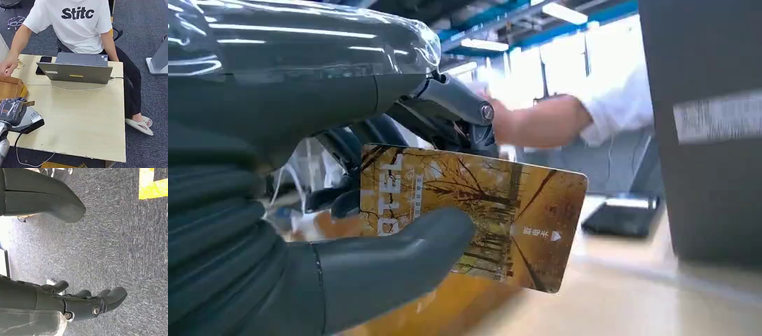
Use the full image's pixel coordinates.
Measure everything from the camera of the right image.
Input: Is it more than 16 cm from the camera to pixel [450, 317]? (yes/no)
Output: yes
